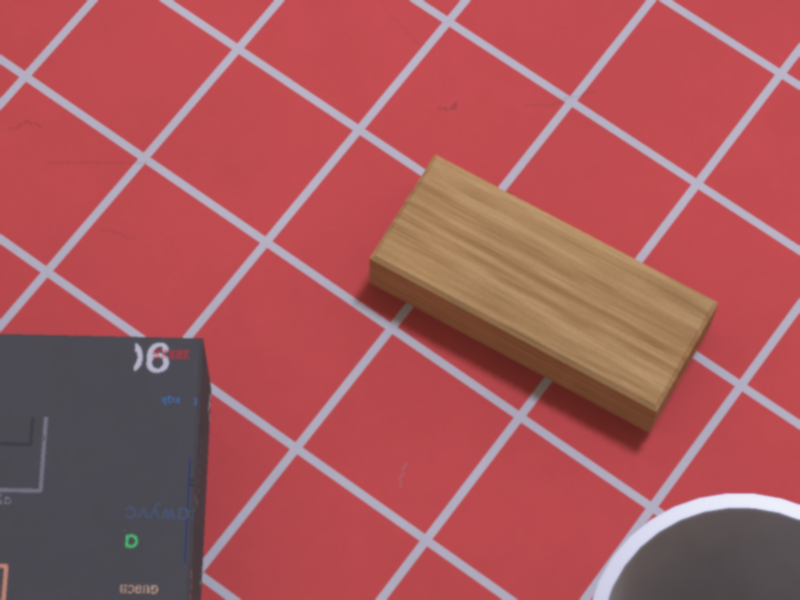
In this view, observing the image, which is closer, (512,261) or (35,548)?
(35,548)

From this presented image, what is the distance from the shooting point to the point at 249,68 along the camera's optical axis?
2.250 ft

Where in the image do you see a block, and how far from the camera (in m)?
(542,292), 0.642 m

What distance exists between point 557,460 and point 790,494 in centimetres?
6.0

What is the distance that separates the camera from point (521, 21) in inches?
27.26

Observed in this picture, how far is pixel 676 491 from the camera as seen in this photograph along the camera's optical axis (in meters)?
0.642

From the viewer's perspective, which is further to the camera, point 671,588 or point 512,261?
point 512,261

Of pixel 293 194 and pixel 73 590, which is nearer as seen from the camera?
pixel 73 590

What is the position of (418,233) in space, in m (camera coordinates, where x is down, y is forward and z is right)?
(-0.017, 0.648, 0.005)

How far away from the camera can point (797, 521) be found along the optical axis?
534 millimetres

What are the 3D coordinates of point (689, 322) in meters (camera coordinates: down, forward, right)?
(0.006, 0.640, 0.073)

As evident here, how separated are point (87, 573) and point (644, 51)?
0.704ft

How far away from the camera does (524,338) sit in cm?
63.8

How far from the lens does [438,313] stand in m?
0.654

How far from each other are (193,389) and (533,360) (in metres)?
0.091

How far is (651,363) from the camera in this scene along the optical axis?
0.635m

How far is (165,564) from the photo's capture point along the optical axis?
0.594 m

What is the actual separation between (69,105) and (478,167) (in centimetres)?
11.1
